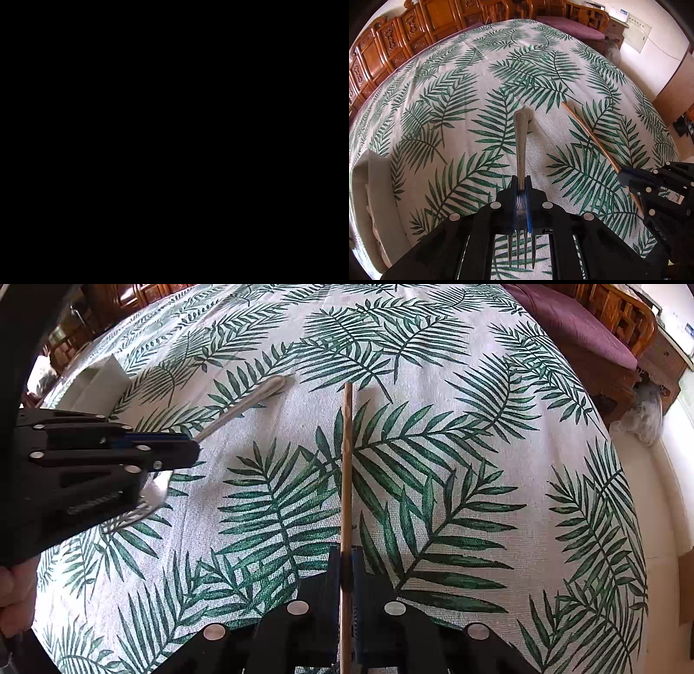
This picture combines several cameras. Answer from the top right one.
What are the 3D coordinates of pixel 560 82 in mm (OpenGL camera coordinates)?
(66, 108, -198)

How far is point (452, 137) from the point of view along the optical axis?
16.2 centimetres

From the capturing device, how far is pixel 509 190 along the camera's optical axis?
9.8 cm

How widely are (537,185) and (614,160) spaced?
4.20 inches

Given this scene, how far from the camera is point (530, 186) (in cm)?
10.2

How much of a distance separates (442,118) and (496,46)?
0.23 meters

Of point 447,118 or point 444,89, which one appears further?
point 444,89

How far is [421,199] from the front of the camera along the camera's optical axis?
129mm

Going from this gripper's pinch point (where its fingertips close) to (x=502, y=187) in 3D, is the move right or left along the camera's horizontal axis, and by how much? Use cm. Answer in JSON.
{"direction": "left", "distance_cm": 2.0}

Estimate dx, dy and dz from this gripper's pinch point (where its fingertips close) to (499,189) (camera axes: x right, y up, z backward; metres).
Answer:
(-0.024, -0.011, -0.006)

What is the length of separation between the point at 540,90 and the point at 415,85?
0.989 feet

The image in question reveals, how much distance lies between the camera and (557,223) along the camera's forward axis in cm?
6.3

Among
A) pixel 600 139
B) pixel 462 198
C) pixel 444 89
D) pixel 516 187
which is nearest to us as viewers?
pixel 516 187

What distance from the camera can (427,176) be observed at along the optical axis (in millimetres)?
141

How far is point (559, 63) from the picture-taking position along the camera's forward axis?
22.1cm

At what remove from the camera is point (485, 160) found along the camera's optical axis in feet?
0.49

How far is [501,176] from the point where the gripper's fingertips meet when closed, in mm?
24

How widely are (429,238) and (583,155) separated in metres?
0.17

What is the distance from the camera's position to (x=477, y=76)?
209 millimetres

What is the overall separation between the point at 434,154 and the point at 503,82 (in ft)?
0.50

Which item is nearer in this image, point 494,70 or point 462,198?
point 462,198

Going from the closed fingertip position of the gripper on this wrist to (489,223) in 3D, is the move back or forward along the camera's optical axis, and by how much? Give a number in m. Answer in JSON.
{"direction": "back", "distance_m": 0.066}

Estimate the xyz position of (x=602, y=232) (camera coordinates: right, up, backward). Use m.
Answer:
(0.044, -0.047, -0.051)

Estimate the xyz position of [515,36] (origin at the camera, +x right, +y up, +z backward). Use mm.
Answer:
(-18, 324, -288)

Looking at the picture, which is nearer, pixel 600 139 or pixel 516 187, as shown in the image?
pixel 516 187

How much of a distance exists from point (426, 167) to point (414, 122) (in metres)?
0.10

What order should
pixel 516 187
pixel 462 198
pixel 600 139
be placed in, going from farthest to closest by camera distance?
pixel 600 139
pixel 462 198
pixel 516 187
